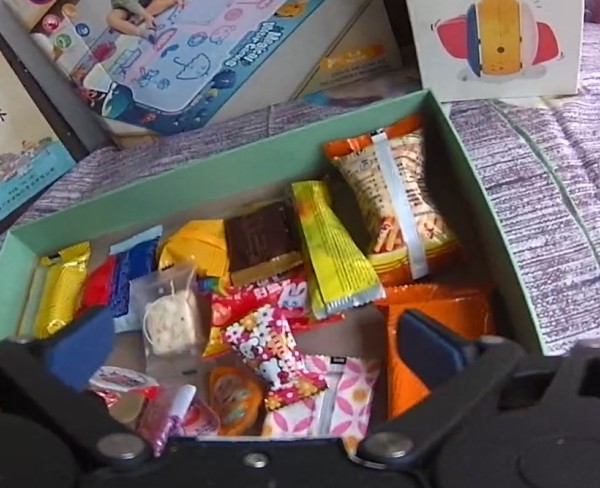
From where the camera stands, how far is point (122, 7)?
33.0 centimetres

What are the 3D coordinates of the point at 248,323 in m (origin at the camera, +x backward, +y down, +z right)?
(-0.248, 0.044, -0.028)

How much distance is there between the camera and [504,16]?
275 mm

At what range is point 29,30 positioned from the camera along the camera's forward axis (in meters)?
0.33

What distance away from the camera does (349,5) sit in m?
0.35

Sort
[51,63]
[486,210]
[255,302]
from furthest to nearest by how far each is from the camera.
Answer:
[51,63]
[255,302]
[486,210]

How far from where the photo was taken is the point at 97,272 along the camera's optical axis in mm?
325

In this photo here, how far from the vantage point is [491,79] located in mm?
323

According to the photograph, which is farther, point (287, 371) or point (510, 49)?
point (510, 49)

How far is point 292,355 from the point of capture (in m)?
0.24

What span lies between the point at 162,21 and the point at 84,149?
0.670ft

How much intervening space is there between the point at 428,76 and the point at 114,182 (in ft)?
1.06

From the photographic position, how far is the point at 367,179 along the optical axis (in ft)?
0.89

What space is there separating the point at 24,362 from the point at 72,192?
1.421ft

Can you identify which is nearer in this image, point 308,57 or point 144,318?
point 144,318

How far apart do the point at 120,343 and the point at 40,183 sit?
0.883ft

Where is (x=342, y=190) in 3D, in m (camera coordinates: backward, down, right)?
(-0.317, -0.037, 0.030)

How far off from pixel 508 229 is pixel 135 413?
10.32 inches

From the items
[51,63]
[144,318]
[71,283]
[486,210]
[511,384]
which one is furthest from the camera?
[51,63]

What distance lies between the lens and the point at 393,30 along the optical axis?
1.229 ft

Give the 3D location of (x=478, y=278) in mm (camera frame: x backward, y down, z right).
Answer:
(-246, 21, 102)

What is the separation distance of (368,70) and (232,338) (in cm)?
28.3

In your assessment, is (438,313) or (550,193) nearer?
(438,313)
